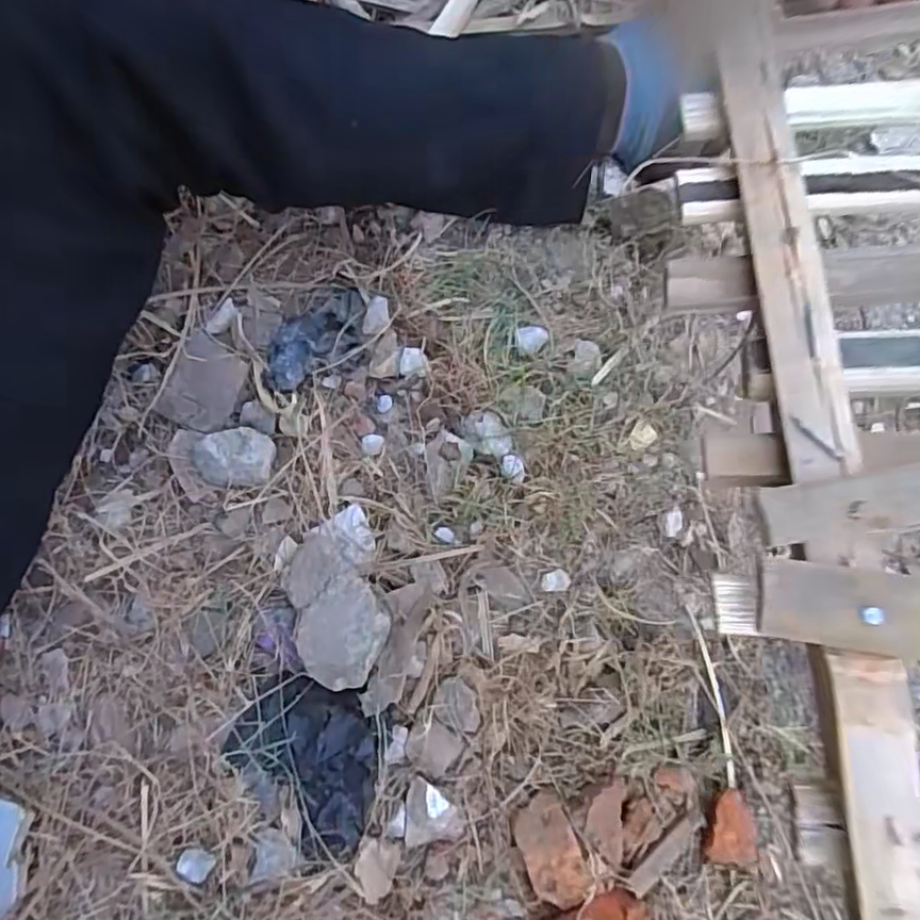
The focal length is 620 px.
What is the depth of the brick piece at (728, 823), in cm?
39.9
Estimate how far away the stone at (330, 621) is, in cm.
42.9
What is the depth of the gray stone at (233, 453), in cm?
46.5
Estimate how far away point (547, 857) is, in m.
0.377
